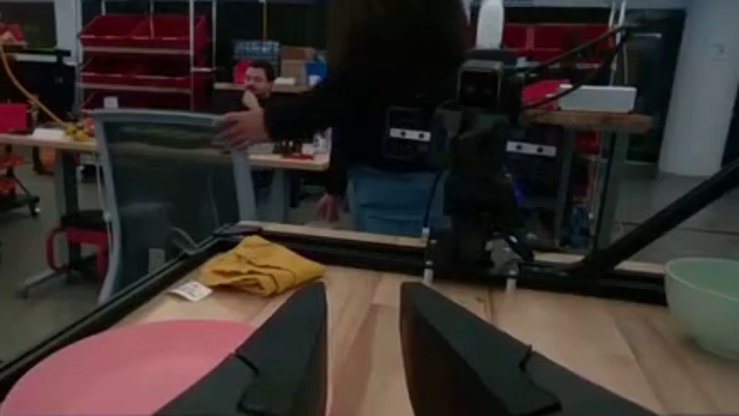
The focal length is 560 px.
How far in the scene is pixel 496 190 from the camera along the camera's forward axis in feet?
2.416

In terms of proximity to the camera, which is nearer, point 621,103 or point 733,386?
point 733,386

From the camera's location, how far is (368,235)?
925mm

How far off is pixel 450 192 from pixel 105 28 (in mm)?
4674

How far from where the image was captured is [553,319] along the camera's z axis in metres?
0.667

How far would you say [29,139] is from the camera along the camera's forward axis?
2464 mm

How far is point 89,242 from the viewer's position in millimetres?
2844

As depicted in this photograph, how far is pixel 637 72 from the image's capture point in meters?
5.242

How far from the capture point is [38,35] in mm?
5035

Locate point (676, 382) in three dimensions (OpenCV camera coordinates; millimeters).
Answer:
(287, 165, 543)

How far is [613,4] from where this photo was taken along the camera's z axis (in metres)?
5.163

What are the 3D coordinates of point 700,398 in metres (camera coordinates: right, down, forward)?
(0.295, 0.170, 0.518)

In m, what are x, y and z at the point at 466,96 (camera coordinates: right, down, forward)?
(0.105, -0.122, 0.626)

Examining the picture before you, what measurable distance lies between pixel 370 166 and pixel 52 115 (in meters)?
2.412

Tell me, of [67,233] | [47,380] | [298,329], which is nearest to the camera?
[298,329]

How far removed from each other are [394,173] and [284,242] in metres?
0.364

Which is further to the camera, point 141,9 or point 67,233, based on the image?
point 141,9

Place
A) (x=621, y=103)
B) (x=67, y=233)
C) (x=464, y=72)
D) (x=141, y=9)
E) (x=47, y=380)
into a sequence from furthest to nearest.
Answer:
1. (x=141, y=9)
2. (x=67, y=233)
3. (x=621, y=103)
4. (x=464, y=72)
5. (x=47, y=380)

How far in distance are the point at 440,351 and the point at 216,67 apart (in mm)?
5078

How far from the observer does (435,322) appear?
8.8 cm

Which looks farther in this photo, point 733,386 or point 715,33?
point 715,33

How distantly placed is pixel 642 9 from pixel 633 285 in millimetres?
5217
